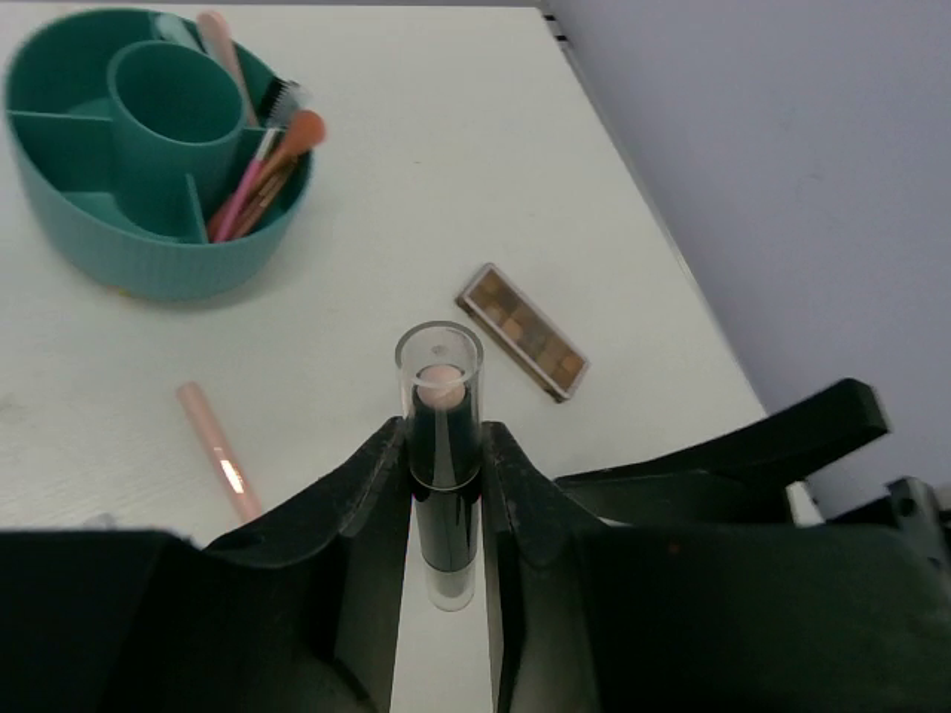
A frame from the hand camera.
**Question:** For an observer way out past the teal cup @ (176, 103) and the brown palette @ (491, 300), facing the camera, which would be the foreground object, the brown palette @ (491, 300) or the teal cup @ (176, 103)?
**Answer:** the brown palette

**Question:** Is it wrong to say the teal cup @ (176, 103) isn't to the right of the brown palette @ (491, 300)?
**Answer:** no

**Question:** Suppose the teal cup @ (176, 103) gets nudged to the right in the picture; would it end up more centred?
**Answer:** yes

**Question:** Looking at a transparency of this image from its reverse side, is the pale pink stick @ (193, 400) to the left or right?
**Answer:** right

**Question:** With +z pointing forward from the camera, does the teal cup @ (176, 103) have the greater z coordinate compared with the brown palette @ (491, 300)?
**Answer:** no

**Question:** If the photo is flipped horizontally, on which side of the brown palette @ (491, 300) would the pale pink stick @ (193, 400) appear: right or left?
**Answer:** right

